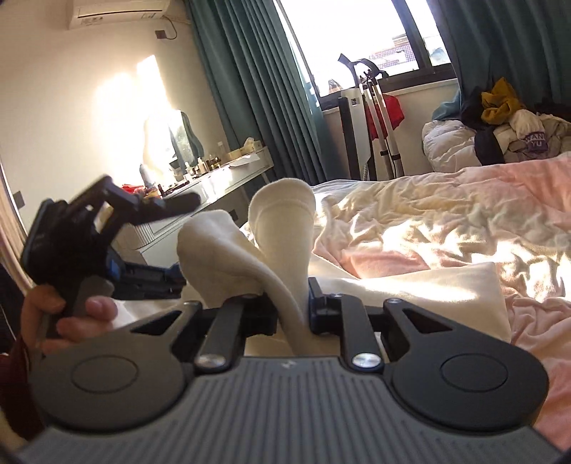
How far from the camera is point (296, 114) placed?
5.905 ft

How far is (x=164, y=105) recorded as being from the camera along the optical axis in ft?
5.588

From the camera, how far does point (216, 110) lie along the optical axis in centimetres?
212.3

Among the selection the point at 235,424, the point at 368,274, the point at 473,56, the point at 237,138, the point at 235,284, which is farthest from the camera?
the point at 237,138

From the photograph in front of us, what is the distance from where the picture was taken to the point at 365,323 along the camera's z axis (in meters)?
0.071

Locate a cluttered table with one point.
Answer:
(214,175)

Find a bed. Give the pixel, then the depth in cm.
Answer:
(464, 221), 41.9 cm

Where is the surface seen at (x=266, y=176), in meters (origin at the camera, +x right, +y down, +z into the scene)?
(-0.178, -0.328, 2.044)

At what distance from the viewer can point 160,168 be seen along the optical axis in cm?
163.8

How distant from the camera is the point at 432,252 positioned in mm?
390

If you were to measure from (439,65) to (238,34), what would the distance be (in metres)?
1.483

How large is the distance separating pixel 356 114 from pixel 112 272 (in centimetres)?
108.9

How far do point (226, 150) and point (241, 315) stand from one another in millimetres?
2232

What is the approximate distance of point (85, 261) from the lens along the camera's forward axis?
169 millimetres

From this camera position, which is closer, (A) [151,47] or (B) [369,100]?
(B) [369,100]

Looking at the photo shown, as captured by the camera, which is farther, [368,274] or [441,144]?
[441,144]

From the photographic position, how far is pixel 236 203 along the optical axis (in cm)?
225.4

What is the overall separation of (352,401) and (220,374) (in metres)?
0.029

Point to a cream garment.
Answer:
(278, 228)

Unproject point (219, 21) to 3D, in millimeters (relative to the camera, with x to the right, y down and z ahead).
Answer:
(-591, -1665, 1740)
